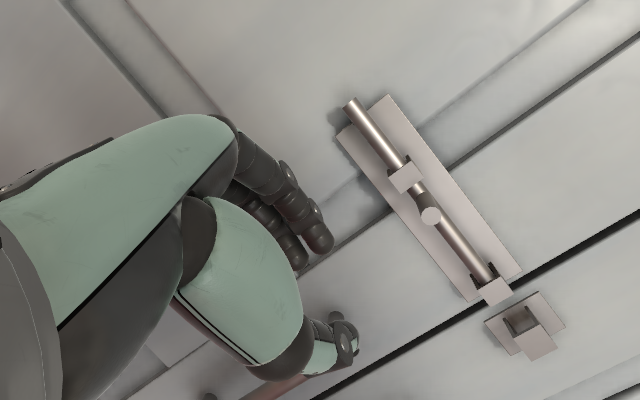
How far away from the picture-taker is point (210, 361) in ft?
0.978

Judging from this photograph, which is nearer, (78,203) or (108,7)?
(78,203)

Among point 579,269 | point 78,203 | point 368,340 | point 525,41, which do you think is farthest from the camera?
point 368,340

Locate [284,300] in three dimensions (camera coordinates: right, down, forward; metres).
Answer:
(-0.009, 0.026, 0.100)

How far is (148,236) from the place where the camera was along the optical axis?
2.81 inches

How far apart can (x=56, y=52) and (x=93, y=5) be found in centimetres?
3.8

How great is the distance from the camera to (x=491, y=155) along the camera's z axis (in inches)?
8.92

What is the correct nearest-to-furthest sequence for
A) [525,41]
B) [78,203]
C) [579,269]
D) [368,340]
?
1. [78,203]
2. [525,41]
3. [579,269]
4. [368,340]

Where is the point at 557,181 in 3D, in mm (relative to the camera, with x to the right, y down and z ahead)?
(139, -11, 226)

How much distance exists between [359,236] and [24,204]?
0.669ft

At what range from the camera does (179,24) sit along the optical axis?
0.762 feet

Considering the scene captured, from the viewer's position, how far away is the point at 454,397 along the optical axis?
278 millimetres

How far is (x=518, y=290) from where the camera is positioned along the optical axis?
0.249 m

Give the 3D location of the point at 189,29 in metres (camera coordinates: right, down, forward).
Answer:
(-0.079, -0.103, 0.232)

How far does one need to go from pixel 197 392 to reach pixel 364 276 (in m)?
0.171

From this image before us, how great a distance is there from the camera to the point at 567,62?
217 mm

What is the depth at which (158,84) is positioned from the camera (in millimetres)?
251

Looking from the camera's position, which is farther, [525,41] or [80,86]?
[80,86]

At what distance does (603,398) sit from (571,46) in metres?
0.242

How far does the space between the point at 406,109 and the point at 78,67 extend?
0.207m

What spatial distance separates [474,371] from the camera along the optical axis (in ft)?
0.886

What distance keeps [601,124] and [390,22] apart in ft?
0.428

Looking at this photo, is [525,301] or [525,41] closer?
[525,41]
